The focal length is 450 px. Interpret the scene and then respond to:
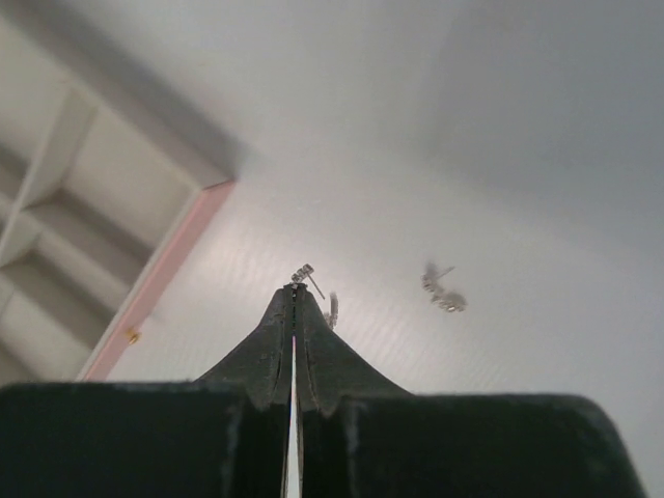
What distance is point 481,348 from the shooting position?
8.60 inches

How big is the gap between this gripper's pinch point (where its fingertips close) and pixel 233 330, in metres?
0.114

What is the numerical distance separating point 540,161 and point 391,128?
0.062 m

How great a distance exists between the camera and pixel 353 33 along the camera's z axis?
7.55 inches

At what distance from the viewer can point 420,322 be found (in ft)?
0.729

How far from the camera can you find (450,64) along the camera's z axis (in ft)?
0.612

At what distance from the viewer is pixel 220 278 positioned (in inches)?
9.56

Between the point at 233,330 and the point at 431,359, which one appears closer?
the point at 431,359

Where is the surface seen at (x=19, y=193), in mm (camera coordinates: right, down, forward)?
(-177, -31, 239)

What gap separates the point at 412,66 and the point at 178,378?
0.218 meters

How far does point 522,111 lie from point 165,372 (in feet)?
0.790

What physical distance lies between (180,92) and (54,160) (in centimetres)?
7.8

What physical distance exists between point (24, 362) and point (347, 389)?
316mm

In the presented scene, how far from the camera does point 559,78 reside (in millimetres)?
179

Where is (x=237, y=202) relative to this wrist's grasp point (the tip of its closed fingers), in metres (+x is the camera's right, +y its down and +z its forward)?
(-0.036, -0.041, 0.078)

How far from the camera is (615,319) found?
0.200m

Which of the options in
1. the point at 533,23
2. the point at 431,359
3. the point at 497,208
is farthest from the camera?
the point at 431,359

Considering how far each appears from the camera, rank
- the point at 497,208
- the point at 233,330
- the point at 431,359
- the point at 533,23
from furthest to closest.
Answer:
1. the point at 233,330
2. the point at 431,359
3. the point at 497,208
4. the point at 533,23

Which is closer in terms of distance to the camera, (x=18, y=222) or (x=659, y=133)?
(x=659, y=133)

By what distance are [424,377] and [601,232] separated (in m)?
0.103

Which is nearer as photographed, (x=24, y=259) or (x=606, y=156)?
(x=606, y=156)

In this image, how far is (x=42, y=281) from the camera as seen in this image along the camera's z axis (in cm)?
26.0

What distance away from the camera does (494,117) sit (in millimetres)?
189

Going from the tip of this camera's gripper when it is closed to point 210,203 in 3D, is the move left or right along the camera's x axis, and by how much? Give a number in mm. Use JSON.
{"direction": "left", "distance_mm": 47}

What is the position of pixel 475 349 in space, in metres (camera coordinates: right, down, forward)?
(0.068, 0.048, 0.219)

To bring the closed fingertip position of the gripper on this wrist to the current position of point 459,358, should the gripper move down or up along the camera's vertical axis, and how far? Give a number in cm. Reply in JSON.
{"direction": "down", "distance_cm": 3.6}

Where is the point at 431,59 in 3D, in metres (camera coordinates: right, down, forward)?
(0.041, -0.078, 0.188)
